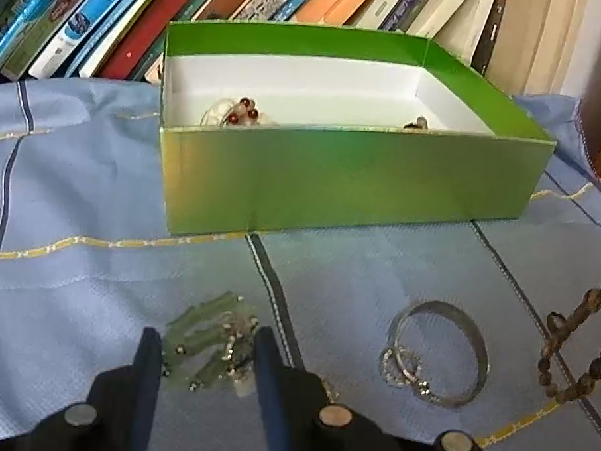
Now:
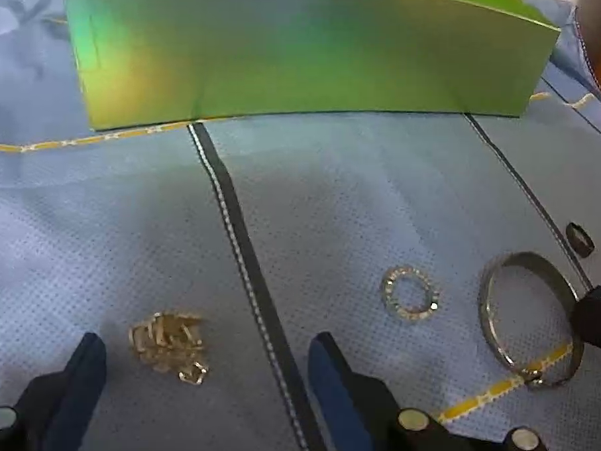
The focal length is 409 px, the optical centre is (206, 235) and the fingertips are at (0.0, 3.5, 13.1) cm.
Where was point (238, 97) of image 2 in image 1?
[283, 213]
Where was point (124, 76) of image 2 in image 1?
[198, 195]
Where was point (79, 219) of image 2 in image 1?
[165, 312]
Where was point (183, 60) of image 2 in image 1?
[248, 188]
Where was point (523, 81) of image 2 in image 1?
[523, 187]
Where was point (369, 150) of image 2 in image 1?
[387, 260]
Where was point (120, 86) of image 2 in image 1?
[194, 202]
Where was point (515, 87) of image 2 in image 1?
[515, 193]
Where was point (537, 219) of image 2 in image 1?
[522, 311]
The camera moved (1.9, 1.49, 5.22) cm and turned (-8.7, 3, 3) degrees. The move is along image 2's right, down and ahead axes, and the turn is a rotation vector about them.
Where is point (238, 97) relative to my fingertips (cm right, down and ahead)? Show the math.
Same point in image 1: (283, 213)
Lens distortion: too large to triangulate
Estimated depth ≈ 18.3 cm
Right of the camera ≈ 1.5 cm
Down from the camera ≈ -6.5 cm
From the fingertips = (right, down, depth) - fingertips = (1.5, -6.5, 18.3) - (0.0, 3.5, 13.1) = (1.5, -10.0, 5.2) cm
Would the fingertips close on that exact spot? no
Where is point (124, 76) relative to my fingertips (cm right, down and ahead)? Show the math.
Same point in image 1: (198, 195)
Lens distortion: too large to triangulate
Estimated depth ≈ 16.5 cm
Right of the camera ≈ -3.5 cm
Down from the camera ≈ -6.9 cm
From the fingertips = (right, down, depth) - fingertips = (-3.5, -6.9, 16.5) - (0.0, 3.5, 13.1) = (-3.5, -10.4, 3.4) cm
Would the fingertips close on that exact spot? no
